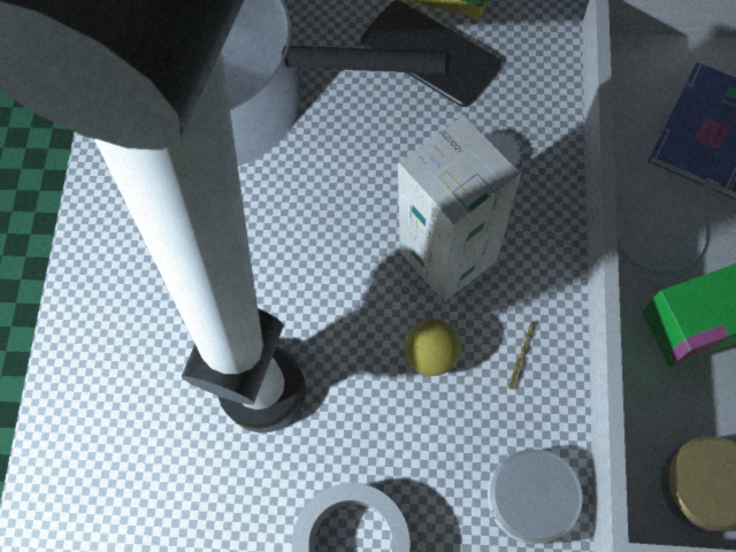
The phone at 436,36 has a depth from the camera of 973 mm.
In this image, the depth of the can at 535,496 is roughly 764 mm.
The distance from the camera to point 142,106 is 214 mm.
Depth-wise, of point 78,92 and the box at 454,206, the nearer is point 78,92.
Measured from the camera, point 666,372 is 830 mm away.
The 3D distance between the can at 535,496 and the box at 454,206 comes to 286 mm.
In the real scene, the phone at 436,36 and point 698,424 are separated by 518 mm, point to point.
